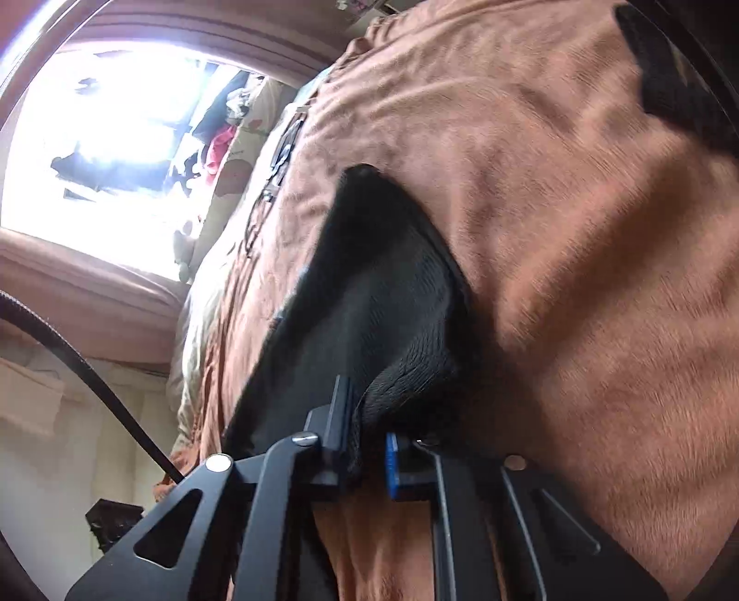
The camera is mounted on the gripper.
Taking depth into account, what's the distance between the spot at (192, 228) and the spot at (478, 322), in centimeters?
159.4 cm.
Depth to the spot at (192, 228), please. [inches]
51.3 in.
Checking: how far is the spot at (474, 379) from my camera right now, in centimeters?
12.4 cm.
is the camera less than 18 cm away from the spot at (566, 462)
Yes.
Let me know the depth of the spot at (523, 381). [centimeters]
10.6 cm.
